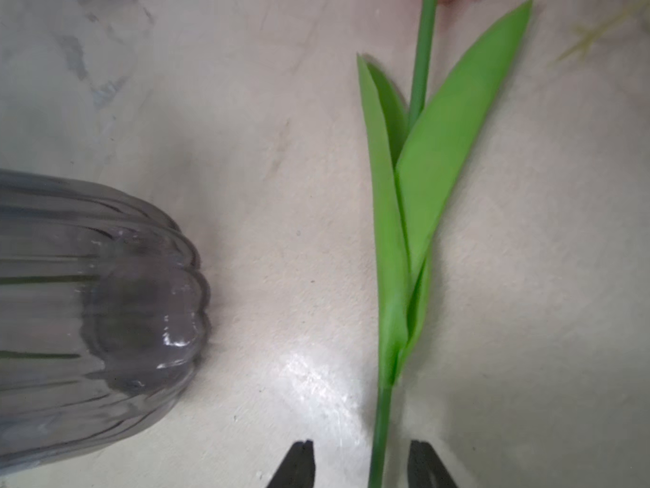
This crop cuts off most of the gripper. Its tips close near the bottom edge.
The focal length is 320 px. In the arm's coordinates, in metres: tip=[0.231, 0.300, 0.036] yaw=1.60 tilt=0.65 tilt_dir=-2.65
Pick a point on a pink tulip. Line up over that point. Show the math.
Pink tulip: at (376, 472)
Going straight down, the gripper lands at: (378, 441)
Error right in the picture ~ -0.001 m
Error up in the picture ~ -0.010 m
Picture right, in the arm's axes = (cos(yaw), sin(yaw)) = (cos(1.60), sin(1.60)) = (-0.029, 1.000)
Picture up, in the arm's axes = (-sin(yaw), cos(yaw)) = (-1.000, -0.029)
Move = error right * picture right + error up * picture up = -0.001 * (-0.029, 1.000) + (-0.010) * (-1.000, -0.029) = (0.010, -0.001) m
New position = tip + move = (0.231, 0.300) + (0.010, -0.001) = (0.241, 0.299) m
Distance to move = sqrt(0.010**2 + (-0.001)**2) = 0.010 m
Lined up already (within 0.02 m)? 0.010 < 0.02, so yes
